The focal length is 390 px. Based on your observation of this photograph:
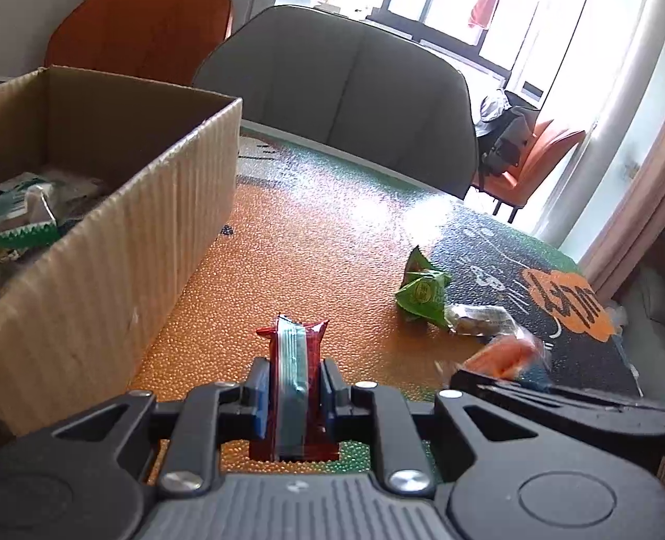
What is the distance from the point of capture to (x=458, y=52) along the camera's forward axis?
262.5 centimetres

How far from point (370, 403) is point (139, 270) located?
0.285ft

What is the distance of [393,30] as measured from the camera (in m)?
2.607

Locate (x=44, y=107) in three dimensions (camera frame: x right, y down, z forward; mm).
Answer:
(-195, -115, 196)

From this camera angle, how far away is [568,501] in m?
0.049

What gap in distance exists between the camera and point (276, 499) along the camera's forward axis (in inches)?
2.16

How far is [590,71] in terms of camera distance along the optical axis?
1.535 m

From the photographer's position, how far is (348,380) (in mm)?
211

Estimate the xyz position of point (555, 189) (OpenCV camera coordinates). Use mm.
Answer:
(1135, -404, 1709)

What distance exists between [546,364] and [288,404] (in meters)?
0.255

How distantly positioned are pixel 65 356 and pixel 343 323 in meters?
0.179

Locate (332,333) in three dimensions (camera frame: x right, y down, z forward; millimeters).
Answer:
(0, 38, 234)

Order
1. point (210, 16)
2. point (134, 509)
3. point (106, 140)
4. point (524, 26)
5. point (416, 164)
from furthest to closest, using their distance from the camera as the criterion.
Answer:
point (524, 26) → point (210, 16) → point (416, 164) → point (106, 140) → point (134, 509)

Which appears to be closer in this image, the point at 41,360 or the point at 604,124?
the point at 41,360

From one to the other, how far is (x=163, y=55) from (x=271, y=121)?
352 mm

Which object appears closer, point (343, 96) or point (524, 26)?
point (343, 96)

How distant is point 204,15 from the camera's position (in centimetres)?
66.7

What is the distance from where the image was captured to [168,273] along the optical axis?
153 millimetres

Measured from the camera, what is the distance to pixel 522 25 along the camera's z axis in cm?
238.5

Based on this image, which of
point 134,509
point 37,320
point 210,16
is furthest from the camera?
point 210,16

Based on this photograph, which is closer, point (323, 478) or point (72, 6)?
point (323, 478)

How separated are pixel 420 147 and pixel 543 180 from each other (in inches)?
55.45

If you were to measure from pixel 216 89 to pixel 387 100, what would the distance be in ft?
0.919
